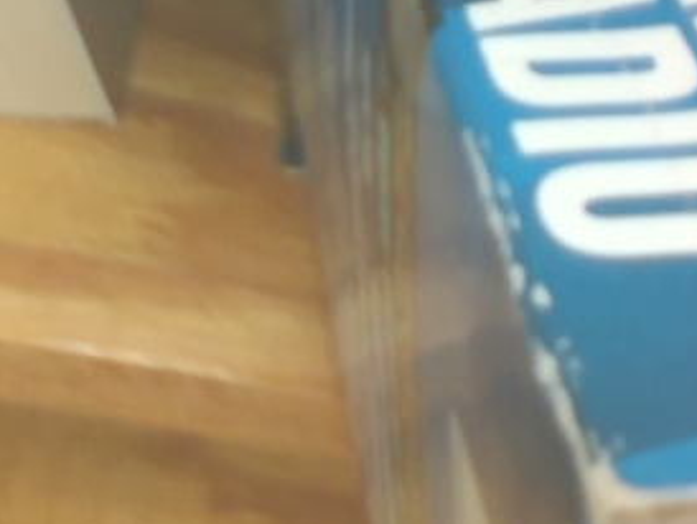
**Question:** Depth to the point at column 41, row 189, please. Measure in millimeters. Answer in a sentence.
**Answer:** It's about 267 mm away.

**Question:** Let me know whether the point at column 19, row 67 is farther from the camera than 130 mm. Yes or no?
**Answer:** Yes

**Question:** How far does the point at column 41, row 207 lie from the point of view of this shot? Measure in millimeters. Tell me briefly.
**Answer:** Roughly 264 mm.

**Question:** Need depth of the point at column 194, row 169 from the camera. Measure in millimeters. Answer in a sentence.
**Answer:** It's about 274 mm away.

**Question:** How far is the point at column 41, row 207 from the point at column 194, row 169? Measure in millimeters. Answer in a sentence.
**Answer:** I'd say 28 mm.

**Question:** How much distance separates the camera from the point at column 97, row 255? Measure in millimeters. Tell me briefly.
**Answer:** 260 mm, roughly.

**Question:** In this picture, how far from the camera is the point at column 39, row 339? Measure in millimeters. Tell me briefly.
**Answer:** 249 mm from the camera.

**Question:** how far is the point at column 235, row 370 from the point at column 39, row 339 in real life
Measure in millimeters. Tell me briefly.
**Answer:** Best guess: 32 mm.

